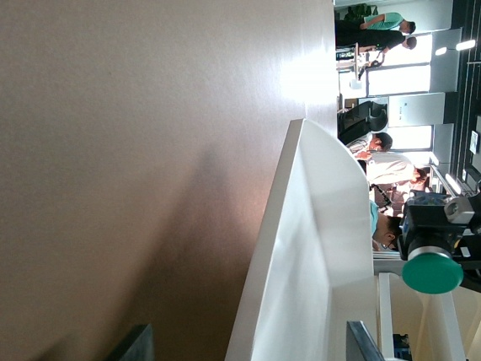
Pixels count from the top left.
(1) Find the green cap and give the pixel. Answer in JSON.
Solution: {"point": [432, 272]}
